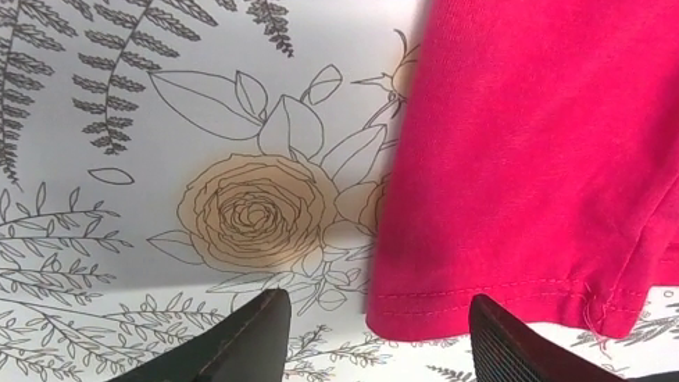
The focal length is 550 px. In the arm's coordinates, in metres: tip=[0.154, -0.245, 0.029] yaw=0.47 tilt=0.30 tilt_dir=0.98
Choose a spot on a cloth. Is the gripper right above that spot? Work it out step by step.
Cloth: pixel (619, 134)
Where the gripper would land: (359, 262)
Gap right in the picture ≈ 0.070 m
Gap up in the picture ≈ 0.038 m
Picture right, in the arm's axes = (cos(yaw), sin(yaw)) = (cos(0.47), sin(0.47)) = (0.892, 0.453)
Picture up, in the arm's axes = (-sin(yaw), cos(yaw)) = (-0.453, 0.892)
Move = gap right · picture right + gap up · picture up = 0.070 · (0.892, 0.453) + 0.038 · (-0.453, 0.892) = (0.045, 0.066) m
Goal = tip + move = (0.154, -0.245) + (0.045, 0.066) = (0.199, -0.179) m
Distance to move = √(0.045² + 0.066²) = 0.080 m
Lined up (within 0.02 m)? 0.080 ≥ 0.02, so no
